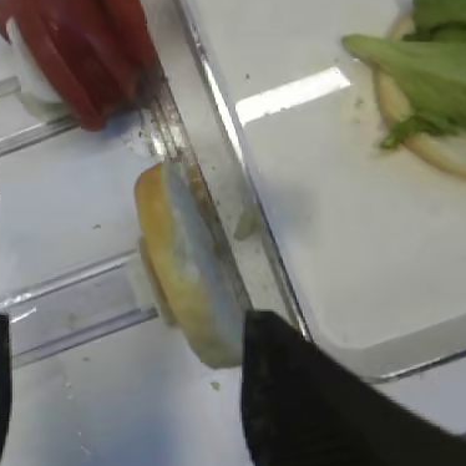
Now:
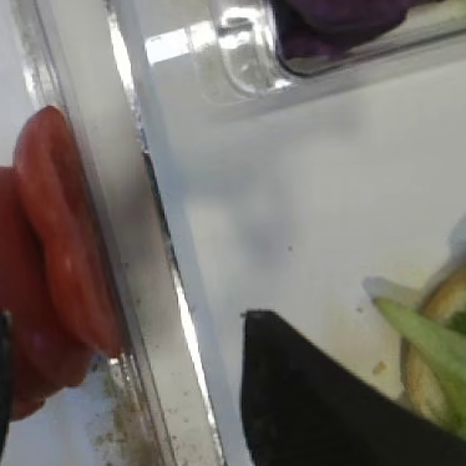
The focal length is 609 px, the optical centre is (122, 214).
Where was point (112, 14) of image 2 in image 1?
out of view
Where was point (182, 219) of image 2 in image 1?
[196, 10]
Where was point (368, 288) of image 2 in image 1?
[341, 43]
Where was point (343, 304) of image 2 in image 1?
[324, 57]
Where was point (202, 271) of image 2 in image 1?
[215, 46]
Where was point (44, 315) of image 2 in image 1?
[102, 14]
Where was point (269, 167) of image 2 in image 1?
out of view
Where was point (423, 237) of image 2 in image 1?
[375, 0]
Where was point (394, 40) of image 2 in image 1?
out of view
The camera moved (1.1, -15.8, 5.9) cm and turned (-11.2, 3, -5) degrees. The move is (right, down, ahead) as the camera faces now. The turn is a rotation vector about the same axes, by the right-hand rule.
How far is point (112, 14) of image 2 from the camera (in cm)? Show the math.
In image 1: out of view, so can't triangulate
Depth: about 21.6 cm
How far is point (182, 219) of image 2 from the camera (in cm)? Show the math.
In image 1: (196, 10)
Lens distortion: small
Without the rotation = (196, 10) rotated by (11.2, -3, 5) degrees = (193, -125)
Disparity in y = -125 - 219 = -344 px
Pixels from centre = -125 - 214 = -339 px
Depth = (focal length * move down - pixels from centre * move ahead) / disparity = (609 * (-15.8) - (-339) * 5.9) / (-344) = (-9622.2 - (-2000.1)) / (-344) = -7622.1 / (-344) = 22.2 cm
